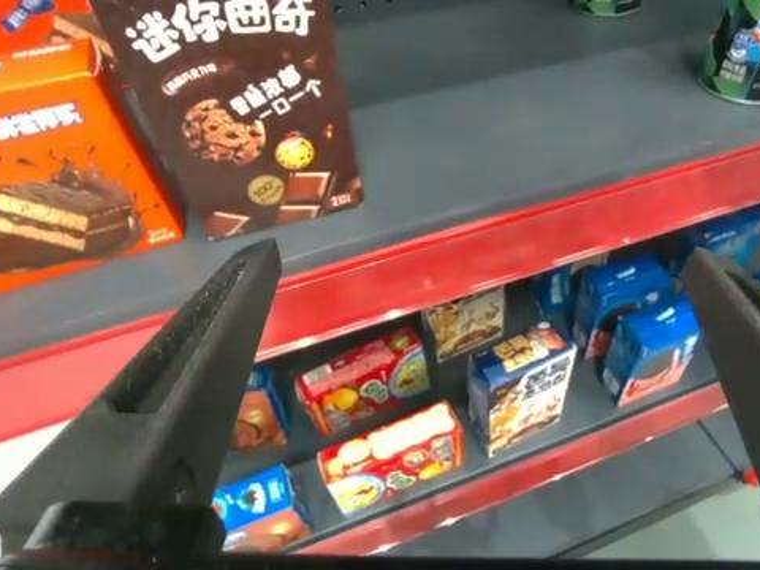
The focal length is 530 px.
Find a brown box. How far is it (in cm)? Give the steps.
Position in the image: (227, 62)
Endpoints: (147, 120), (341, 87)
Size in the image = √((341 - 147)² + (120 - 87)²) = 197 px
Real size ≈ 8.2 cm
Depth = focal length · real size / size in the image = 530 · 8.2 / 197 = 22.1 cm
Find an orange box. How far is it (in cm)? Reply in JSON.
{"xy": [51, 205], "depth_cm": 23.4}
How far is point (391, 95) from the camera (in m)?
0.38
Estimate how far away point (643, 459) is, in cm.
93.8
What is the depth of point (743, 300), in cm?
10.5
